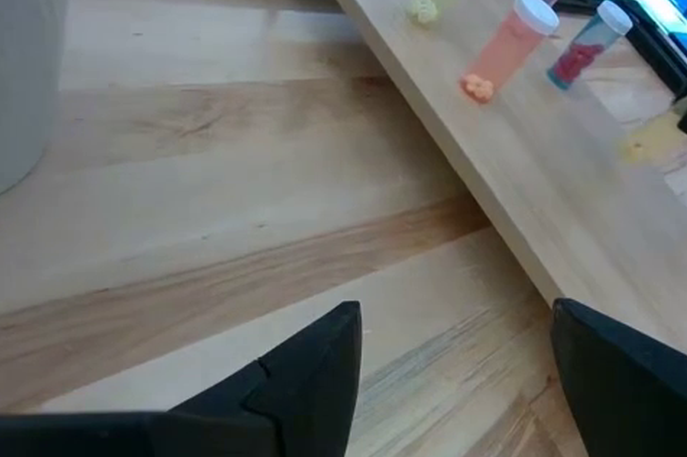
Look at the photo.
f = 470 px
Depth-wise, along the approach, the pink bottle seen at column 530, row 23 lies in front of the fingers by 17.9cm.
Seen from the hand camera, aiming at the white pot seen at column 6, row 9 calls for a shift up.
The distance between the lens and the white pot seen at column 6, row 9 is 12.9cm.
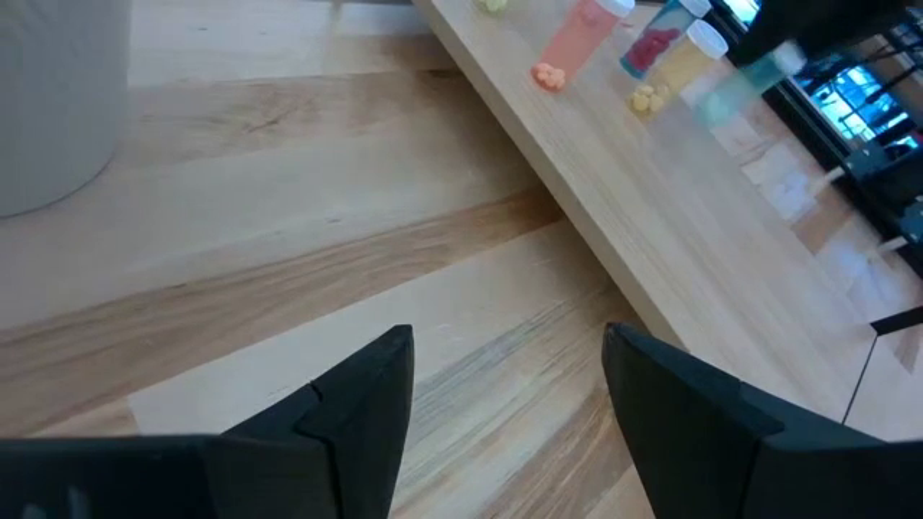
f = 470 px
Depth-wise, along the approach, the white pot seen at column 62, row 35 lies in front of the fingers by 4.7cm.
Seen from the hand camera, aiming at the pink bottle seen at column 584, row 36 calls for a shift up.
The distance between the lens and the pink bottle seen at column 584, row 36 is 25.9cm.
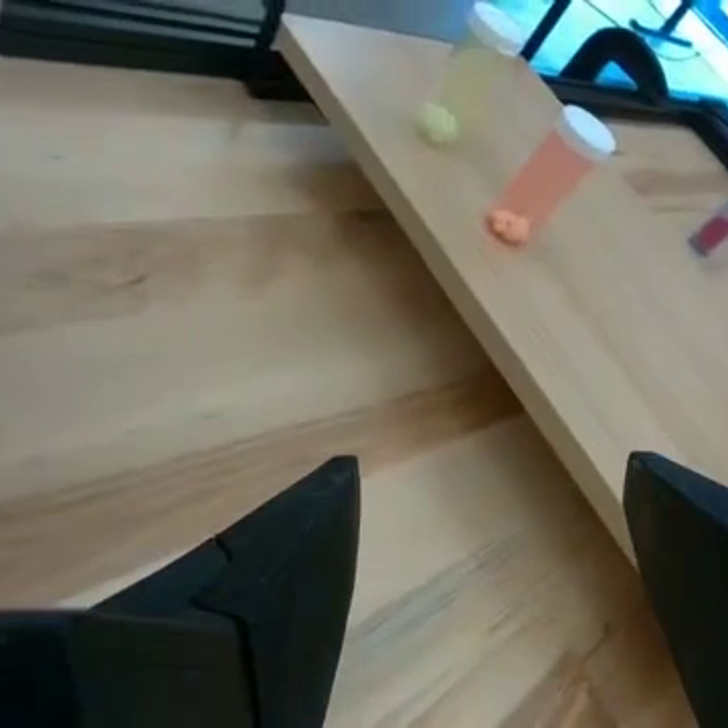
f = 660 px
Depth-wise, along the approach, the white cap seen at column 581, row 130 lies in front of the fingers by 18.3cm.
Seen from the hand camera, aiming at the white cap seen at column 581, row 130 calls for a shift up.
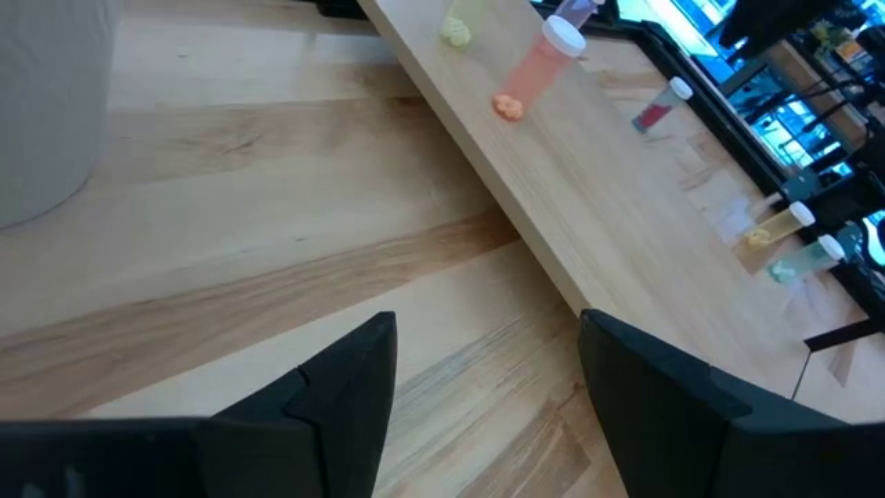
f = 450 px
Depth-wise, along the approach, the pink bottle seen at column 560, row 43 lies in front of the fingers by 17.9cm.
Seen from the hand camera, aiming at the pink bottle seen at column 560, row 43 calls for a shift up.
